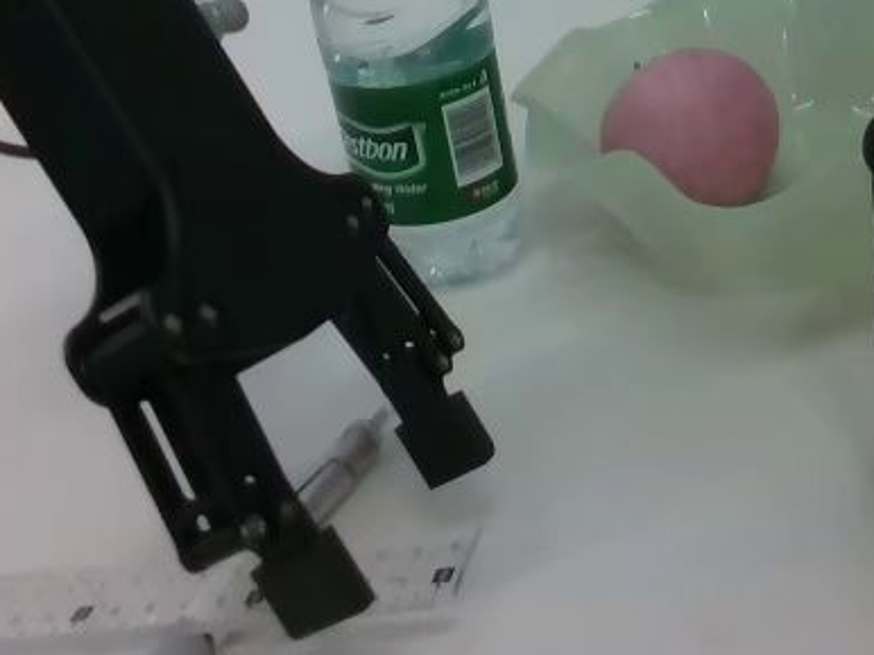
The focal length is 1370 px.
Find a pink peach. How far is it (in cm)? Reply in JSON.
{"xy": [689, 125], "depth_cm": 48.9}
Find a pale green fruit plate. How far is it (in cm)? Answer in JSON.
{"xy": [811, 130], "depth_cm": 56.6}
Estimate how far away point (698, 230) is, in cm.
43.6
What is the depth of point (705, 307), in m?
0.469
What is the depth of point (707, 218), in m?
0.429
